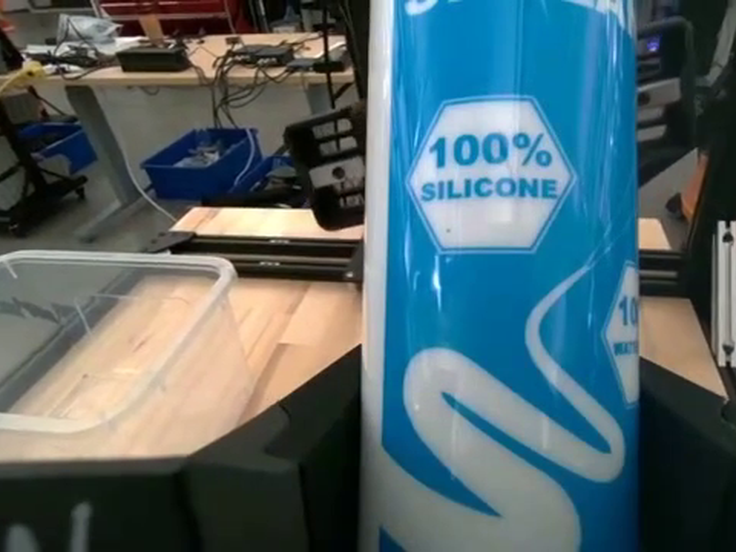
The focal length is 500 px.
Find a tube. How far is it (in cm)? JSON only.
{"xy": [502, 292], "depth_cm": 6.6}
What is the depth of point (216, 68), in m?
1.866
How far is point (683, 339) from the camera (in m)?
0.544
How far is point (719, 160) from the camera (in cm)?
50.0
